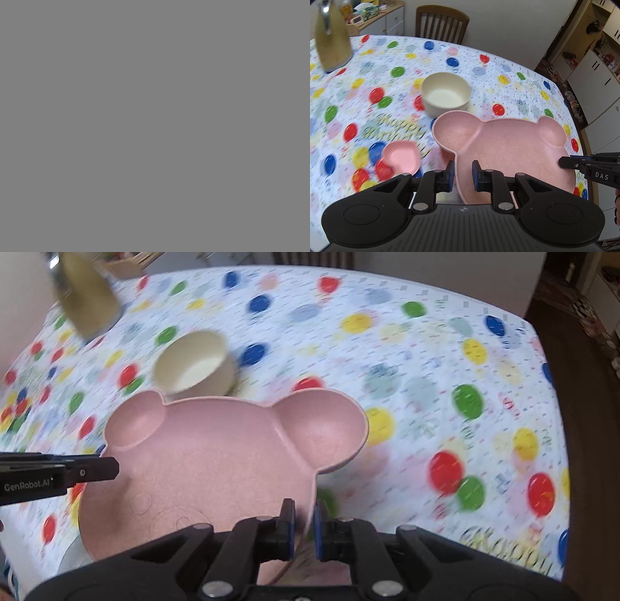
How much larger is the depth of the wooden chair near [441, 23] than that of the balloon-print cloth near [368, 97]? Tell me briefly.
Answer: Looks like 61.6 cm.
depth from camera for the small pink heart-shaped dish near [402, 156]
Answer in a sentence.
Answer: It's roughly 25.9 cm from the lens.
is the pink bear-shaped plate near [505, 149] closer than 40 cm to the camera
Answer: yes
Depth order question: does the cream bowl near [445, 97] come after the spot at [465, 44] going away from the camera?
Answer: no
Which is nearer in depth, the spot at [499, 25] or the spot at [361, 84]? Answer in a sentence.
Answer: The closer one is the spot at [361, 84].
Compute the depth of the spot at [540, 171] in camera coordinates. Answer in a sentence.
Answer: It's about 18.9 cm away.
